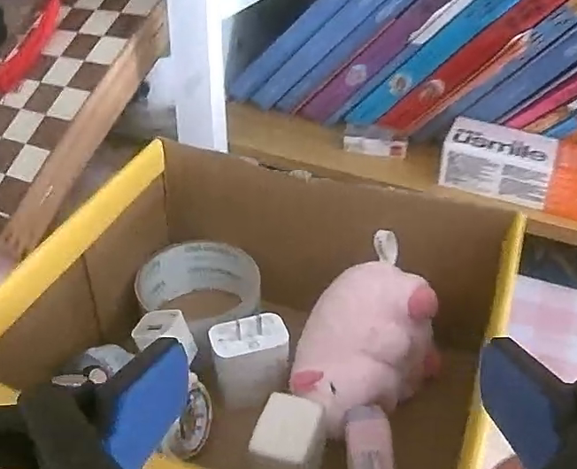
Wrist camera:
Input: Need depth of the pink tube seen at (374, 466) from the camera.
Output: 12.5 inches
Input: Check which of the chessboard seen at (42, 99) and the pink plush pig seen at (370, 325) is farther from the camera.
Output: the chessboard
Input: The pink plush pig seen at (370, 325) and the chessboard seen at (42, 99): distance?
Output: 13.6 inches
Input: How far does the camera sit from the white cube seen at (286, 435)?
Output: 12.5 inches
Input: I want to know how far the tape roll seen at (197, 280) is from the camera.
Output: 18.3 inches
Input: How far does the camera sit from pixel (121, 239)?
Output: 15.9 inches
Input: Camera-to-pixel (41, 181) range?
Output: 19.3 inches
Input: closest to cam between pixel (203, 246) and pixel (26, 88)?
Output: pixel (203, 246)
